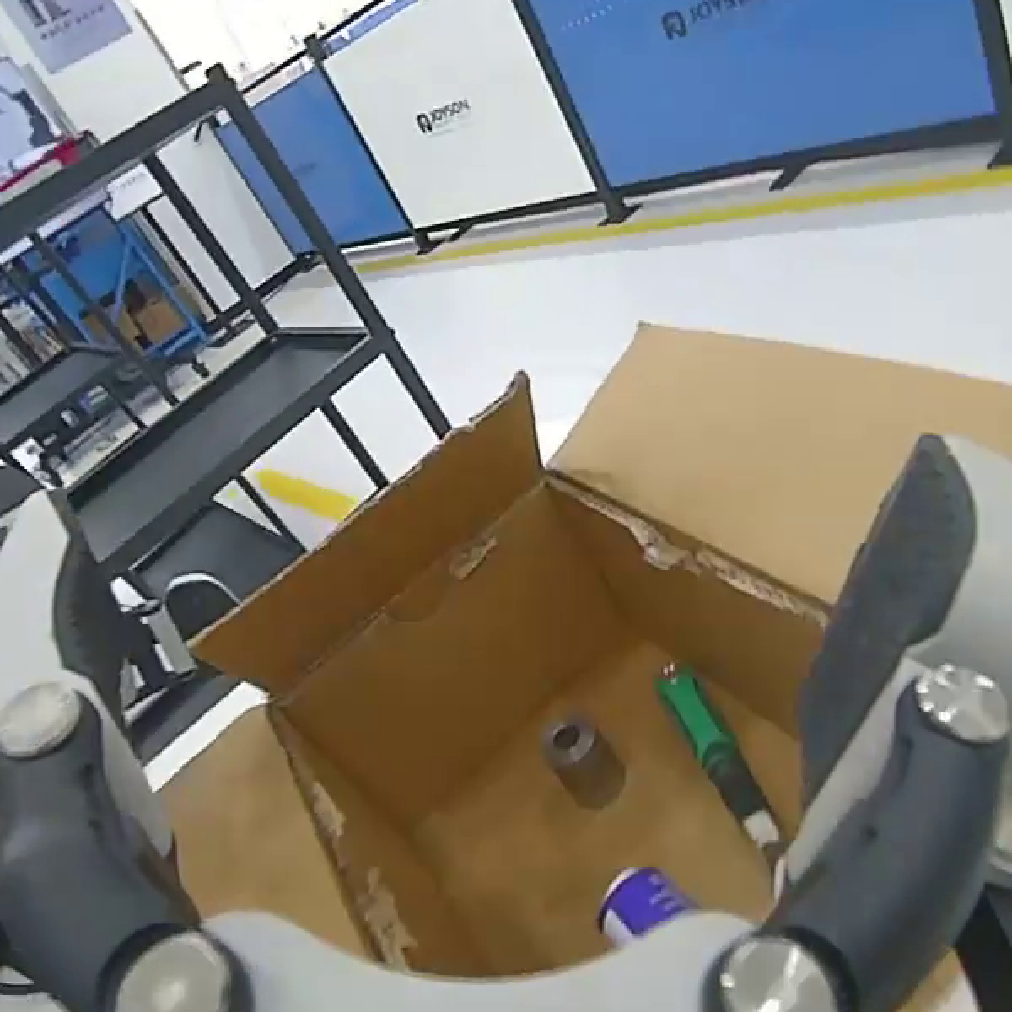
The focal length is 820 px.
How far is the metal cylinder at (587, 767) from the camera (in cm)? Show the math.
True size ≈ 5.8 cm
Edge pixels: (555, 722), (611, 800)
Size in the image = √((611 - 555)² + (800 - 722)²) = 96 px
Distance = focal length · true size / size in the image = 820 · 5.8 / 96 = 49.5 cm
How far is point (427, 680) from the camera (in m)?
0.529
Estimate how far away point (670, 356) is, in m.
0.511
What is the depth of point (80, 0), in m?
3.654
